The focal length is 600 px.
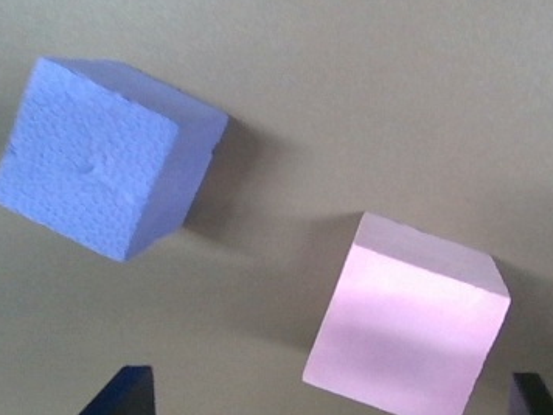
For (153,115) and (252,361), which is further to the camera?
(252,361)

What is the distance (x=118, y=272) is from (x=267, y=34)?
0.445ft

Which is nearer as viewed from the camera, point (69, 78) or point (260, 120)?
point (69, 78)

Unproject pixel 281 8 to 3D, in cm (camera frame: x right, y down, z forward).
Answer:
(0.3, -8.9, 26.6)

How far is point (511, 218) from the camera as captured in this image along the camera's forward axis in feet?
0.86

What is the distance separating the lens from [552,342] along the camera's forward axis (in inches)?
10.63

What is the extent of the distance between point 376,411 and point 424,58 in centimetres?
17.0

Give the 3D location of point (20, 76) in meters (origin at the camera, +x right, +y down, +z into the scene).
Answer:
(-0.118, -0.062, 0.299)

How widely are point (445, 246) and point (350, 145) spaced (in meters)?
0.06

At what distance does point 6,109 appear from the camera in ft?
1.00

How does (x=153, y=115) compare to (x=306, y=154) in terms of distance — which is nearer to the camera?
(x=153, y=115)

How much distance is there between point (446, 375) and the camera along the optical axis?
222 millimetres

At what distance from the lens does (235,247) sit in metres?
0.29

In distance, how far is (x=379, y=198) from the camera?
10.80 inches

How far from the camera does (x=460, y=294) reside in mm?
215

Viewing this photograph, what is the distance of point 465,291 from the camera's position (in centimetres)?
21.5

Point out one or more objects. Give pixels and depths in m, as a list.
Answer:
- purple block (103, 157): 0.234 m
- pink block (407, 322): 0.221 m
